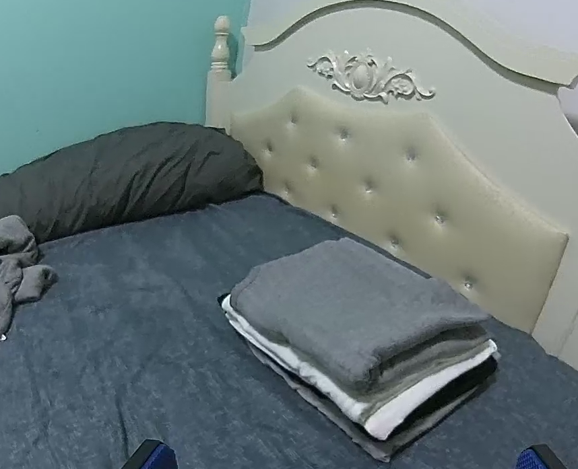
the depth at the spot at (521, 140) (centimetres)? 61.5
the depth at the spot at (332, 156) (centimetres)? 96.8
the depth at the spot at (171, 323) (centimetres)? 68.5
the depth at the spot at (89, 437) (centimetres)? 44.8
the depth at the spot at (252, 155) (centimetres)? 121.9
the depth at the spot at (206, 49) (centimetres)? 126.8
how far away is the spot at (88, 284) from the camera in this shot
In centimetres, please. 79.4
